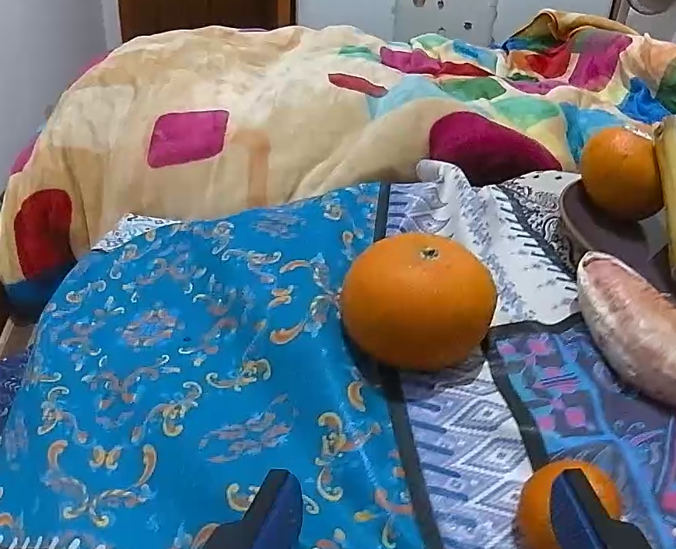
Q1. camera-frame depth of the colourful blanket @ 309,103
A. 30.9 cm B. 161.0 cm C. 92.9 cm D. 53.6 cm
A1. D

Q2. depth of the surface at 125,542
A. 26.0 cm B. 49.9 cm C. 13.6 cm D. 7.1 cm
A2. C

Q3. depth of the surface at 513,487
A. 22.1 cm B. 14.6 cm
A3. B

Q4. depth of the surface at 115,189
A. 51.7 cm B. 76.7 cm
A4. A

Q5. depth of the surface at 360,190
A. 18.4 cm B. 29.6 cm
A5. B

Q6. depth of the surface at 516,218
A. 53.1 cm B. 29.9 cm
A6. B

